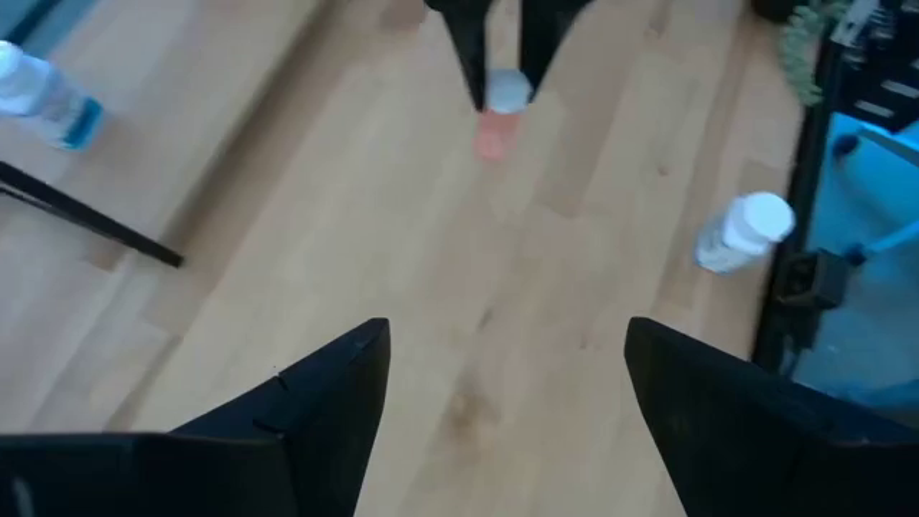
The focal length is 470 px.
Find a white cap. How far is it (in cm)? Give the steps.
Position in the image: (509, 84)
Edge pixels: (509, 69), (509, 114)
Apparent size = 114 - 69 = 45 px
Physical size: about 2.7 cm
Depth = focal length * physical size / apparent size = 470 * 2.7 / 45 = 28.2 cm
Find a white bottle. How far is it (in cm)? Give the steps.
Position in the image: (738, 237)
Edge pixels: (706, 267), (781, 198)
Apparent size = sqrt((781 - 706)^2 + (267 - 198)^2) = 102 px
Physical size: about 8.8 cm
Depth = focal length * physical size / apparent size = 470 * 8.8 / 102 = 40.5 cm
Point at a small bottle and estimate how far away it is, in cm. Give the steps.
Position in the image: (43, 99)
Edge pixels: (25, 125), (57, 71)
Apparent size = sqrt((57 - 25)^2 + (125 - 71)^2) = 63 px
Physical size: about 5.0 cm
Depth = focal length * physical size / apparent size = 470 * 5.0 / 63 = 37.3 cm
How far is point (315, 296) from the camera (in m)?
0.427
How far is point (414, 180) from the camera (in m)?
0.466
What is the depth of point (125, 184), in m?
0.404
